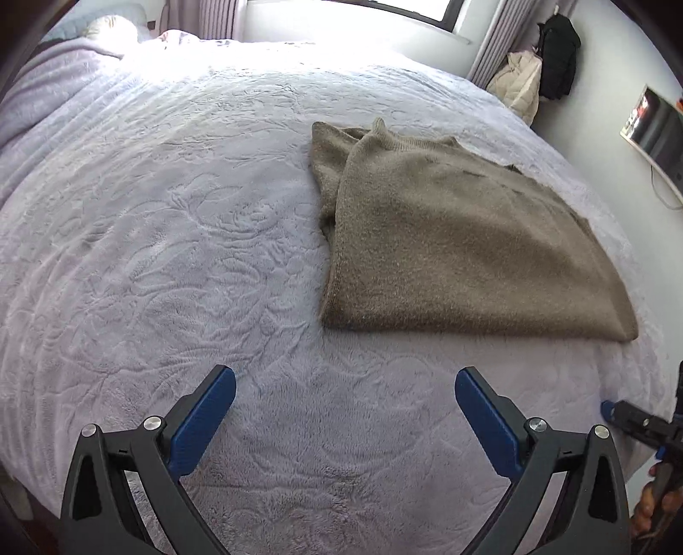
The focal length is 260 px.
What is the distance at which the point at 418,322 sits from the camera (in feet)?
0.460

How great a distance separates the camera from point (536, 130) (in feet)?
4.118

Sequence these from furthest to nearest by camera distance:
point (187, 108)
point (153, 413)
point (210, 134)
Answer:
point (187, 108) → point (210, 134) → point (153, 413)

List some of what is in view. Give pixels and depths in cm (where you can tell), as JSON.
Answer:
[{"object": "pillow", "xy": [111, 25]}, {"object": "screen", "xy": [658, 127]}, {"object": "brown knitted sweater", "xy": [448, 247], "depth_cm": 18.0}, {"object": "lavender plush bedcover", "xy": [170, 255], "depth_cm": 14.7}, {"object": "rumpled blanket", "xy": [51, 86]}]

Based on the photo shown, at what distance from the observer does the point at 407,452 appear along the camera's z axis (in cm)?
10.5

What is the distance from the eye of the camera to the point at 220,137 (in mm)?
242

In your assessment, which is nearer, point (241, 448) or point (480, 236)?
point (241, 448)

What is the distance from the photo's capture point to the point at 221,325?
12.9 centimetres

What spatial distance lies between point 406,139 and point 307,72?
0.386m

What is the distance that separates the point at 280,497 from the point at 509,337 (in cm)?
16.1

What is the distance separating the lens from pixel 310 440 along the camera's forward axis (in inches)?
4.14

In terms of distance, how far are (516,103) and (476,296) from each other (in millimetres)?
1762

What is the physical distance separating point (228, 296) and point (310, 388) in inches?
2.72

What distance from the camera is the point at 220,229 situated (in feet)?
0.548

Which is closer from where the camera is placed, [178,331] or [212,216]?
[178,331]

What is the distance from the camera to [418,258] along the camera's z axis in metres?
0.168

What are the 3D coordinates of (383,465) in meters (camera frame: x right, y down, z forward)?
(0.019, 0.081, 0.101)

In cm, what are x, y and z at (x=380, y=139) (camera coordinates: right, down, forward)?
(4.1, -16.6, 25.3)
